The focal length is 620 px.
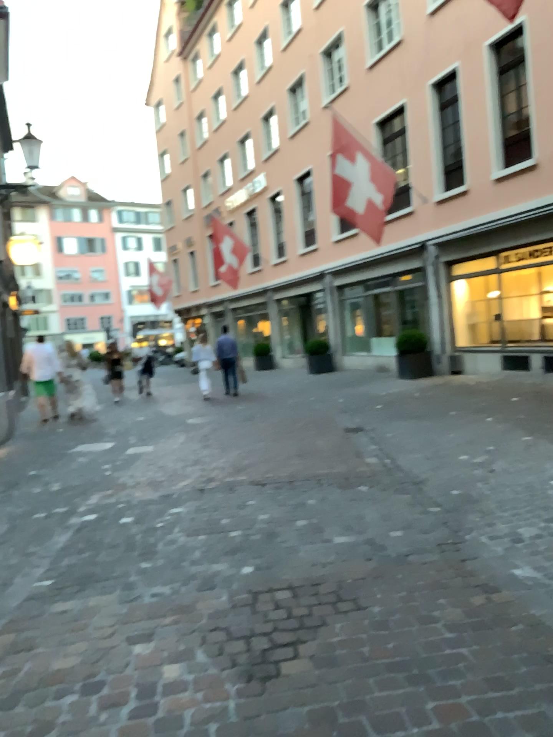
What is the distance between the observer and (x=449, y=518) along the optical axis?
13.3ft

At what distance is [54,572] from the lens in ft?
11.8

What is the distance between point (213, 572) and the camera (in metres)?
3.39

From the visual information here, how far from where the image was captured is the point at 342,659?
2387 mm

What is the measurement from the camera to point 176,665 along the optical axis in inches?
96.3

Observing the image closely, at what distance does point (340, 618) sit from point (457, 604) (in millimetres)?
551

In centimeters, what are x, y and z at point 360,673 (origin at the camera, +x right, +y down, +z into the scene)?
(31, 116, 228)

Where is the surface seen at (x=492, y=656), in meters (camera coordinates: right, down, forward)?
(0.83, 1.13, 2.35)

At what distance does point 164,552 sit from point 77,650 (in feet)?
3.74

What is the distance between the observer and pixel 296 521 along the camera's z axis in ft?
13.8

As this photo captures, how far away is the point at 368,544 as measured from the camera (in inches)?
145

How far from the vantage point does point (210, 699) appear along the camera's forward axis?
7.19 ft

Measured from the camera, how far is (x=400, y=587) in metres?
3.03

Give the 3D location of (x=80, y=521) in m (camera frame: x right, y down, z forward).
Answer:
(-1.45, 1.20, 4.59)
